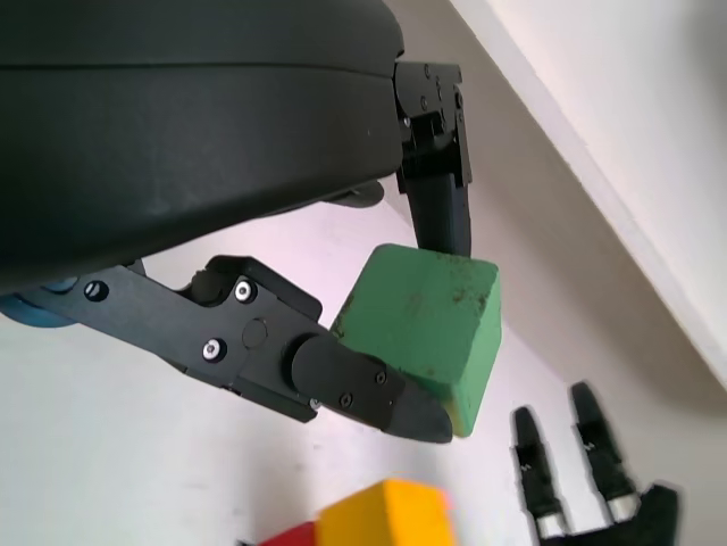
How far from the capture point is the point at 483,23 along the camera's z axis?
50.3 centimetres

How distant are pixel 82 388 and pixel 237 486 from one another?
0.342ft

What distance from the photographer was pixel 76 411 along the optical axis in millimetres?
222

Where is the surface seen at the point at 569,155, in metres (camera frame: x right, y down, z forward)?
(0.269, -0.148, 0.575)

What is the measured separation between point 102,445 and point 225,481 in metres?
0.072

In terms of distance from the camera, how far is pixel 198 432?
10.41 inches

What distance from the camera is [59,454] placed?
0.681ft

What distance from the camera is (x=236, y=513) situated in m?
0.254

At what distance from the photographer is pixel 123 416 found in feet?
0.778

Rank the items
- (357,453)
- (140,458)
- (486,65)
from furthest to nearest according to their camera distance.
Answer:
1. (486,65)
2. (357,453)
3. (140,458)

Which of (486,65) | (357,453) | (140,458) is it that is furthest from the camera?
(486,65)

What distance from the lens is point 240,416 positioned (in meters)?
0.293

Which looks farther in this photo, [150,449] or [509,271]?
[509,271]

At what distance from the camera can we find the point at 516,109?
0.582 meters

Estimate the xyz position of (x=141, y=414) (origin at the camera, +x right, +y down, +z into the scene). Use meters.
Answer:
(-0.123, 0.081, 0.246)

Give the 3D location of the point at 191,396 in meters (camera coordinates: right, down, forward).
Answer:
(-0.106, 0.079, 0.274)

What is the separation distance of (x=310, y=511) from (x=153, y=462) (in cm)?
11.0

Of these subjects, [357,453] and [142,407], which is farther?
[357,453]

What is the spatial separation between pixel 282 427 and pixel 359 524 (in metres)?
0.111

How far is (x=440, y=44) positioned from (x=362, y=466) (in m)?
0.488

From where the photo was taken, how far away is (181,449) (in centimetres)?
25.1

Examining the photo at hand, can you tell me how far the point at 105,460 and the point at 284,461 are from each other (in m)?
0.115

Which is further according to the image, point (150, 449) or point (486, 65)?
point (486, 65)
